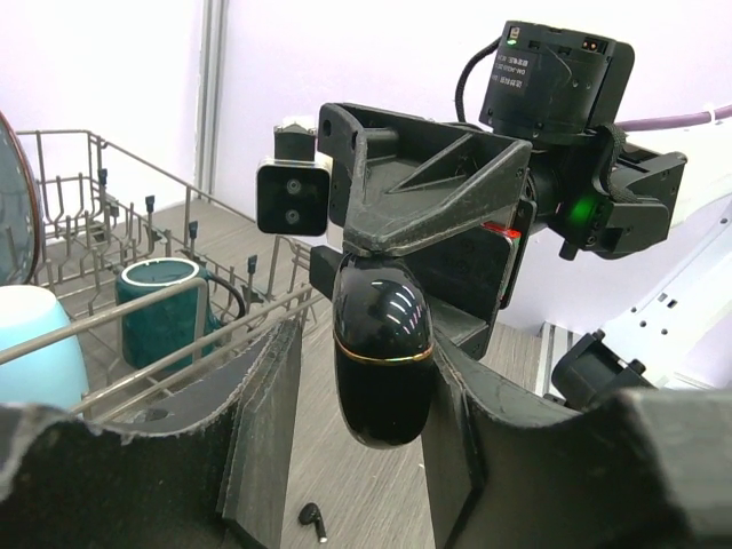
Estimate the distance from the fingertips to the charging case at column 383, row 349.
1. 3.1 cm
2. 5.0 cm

2

